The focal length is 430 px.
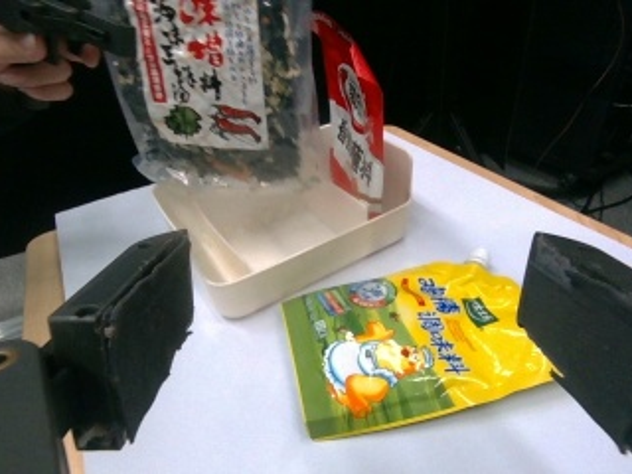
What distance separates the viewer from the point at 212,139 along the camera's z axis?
0.344 meters

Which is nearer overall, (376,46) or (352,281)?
(352,281)

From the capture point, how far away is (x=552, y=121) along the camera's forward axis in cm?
147.0

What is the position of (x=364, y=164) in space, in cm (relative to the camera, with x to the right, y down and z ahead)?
(4.4, -6.6, 39.4)

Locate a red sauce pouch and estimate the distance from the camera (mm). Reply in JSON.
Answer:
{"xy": [354, 109], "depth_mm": 375}

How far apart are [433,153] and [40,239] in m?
0.559

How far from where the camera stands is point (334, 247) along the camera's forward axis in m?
0.398

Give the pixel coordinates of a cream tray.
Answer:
(291,245)

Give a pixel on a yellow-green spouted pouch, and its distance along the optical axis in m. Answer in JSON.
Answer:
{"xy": [409, 340], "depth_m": 0.322}

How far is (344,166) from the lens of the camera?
0.426 meters

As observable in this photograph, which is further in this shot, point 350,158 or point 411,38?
point 411,38

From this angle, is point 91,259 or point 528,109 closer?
point 91,259

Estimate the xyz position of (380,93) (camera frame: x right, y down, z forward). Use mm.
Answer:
(48, -107, 320)

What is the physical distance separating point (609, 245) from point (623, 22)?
1.149m

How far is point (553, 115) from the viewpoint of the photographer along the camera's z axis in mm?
1454

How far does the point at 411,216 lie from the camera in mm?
495

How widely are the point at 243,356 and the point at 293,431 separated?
3.14 inches

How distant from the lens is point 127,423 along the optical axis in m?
0.067

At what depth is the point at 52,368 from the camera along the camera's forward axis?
2.50 inches

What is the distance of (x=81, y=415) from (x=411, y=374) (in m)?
0.266
